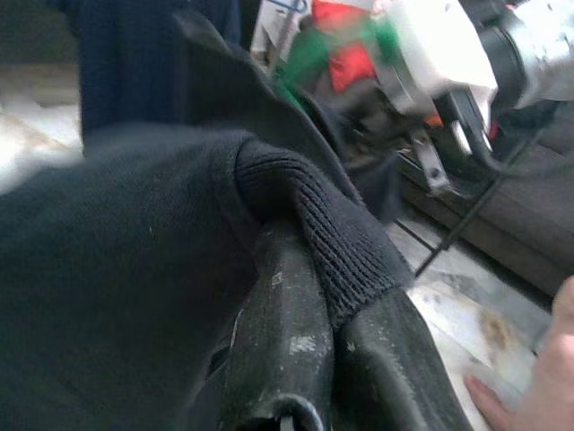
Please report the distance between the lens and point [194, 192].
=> 94 mm from the camera.
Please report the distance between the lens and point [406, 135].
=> 218 mm from the camera.
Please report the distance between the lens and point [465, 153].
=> 182 mm from the camera.
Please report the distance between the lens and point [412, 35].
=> 169 mm from the camera.
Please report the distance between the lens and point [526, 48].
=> 205 mm from the camera.
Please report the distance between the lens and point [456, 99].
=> 170 mm from the camera.
